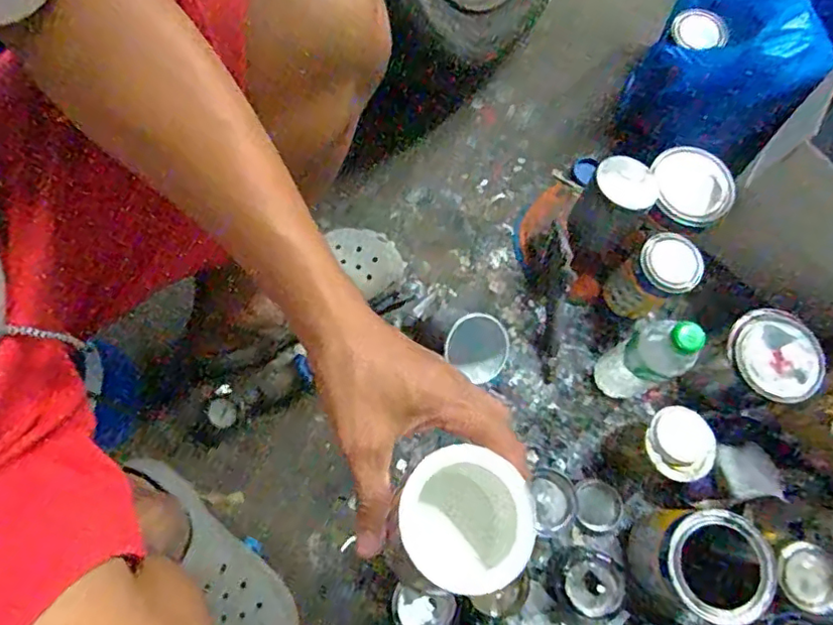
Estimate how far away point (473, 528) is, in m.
0.305
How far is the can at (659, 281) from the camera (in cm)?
74.2
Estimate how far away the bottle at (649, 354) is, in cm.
66.6
